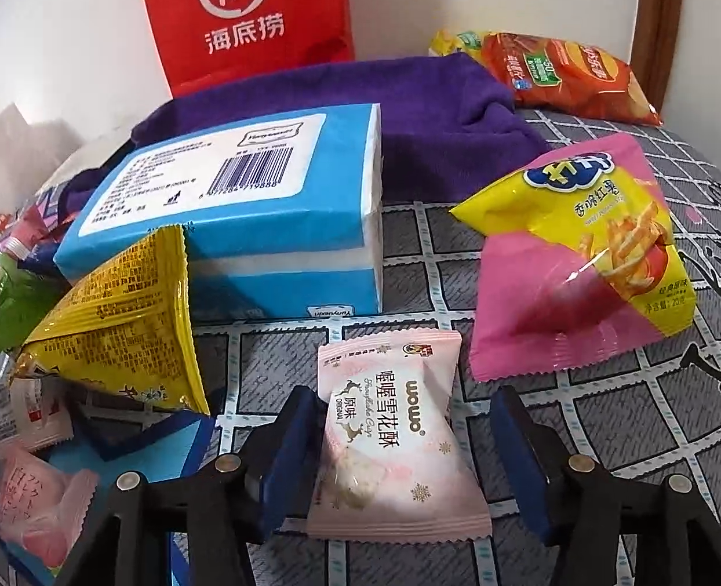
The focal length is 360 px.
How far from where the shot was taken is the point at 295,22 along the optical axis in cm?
29.5

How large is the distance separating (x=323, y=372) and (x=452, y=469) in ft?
0.182

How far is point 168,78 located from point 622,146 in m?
0.460

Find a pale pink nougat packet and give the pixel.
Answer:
(395, 429)

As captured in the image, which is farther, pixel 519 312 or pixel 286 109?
pixel 286 109

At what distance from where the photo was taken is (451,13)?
1.212 feet

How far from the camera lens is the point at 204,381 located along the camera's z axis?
0.440 ft

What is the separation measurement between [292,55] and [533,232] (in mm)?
341

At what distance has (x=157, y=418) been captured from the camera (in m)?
0.127

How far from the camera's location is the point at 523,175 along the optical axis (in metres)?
0.126

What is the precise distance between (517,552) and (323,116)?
0.180 m

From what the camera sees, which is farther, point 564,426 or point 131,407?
point 131,407

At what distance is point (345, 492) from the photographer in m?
0.091

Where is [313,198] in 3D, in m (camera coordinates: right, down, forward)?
(-0.015, -0.030, 0.109)

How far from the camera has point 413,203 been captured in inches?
7.59

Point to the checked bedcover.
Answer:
(714, 429)

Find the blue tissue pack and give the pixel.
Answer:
(257,197)

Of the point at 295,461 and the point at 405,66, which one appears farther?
the point at 405,66

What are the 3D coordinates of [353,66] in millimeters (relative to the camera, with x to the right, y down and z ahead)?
(-13, -229, 310)

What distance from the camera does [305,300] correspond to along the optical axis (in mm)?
137
